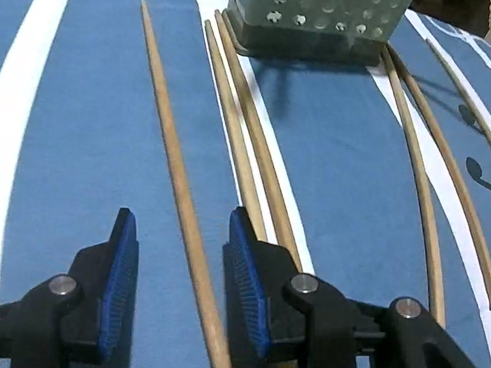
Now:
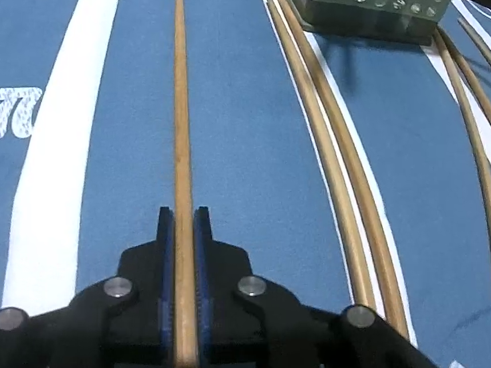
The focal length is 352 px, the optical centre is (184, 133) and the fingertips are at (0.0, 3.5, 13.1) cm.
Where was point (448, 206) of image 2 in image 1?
[379, 230]
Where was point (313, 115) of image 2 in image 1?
[235, 141]
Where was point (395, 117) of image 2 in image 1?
[327, 141]
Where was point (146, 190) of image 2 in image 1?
[68, 212]
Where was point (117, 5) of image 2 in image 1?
[56, 30]
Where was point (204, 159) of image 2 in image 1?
[125, 185]
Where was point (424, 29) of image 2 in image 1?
[371, 49]
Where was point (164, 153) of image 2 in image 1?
[87, 177]
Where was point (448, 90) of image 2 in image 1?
[391, 111]
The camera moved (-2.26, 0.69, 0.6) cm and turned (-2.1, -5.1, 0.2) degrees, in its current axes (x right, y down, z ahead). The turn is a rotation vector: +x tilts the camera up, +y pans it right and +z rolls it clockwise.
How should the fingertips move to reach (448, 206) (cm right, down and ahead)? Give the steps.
Match in image 1: (379, 230)
Lens distortion: too large to triangulate
Estimated depth ≈ 14.2 cm
Right of the camera ≈ 13.8 cm
Down from the camera ≈ 3.8 cm
Offset = (right, down, depth) - fingertips = (13.8, 3.8, 14.2) - (0.0, 3.5, 13.1) = (13.8, 0.3, 1.1) cm
Between the fingers? no
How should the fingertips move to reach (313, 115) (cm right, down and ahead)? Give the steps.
Match in image 1: (235, 141)
Lens distortion: too large to triangulate
Estimated depth ≈ 17.1 cm
Right of the camera ≈ 6.6 cm
Down from the camera ≈ -0.9 cm
Offset = (right, down, depth) - fingertips = (6.6, -0.9, 17.1) - (0.0, 3.5, 13.1) = (6.6, -4.4, 4.0) cm
Between the fingers? no
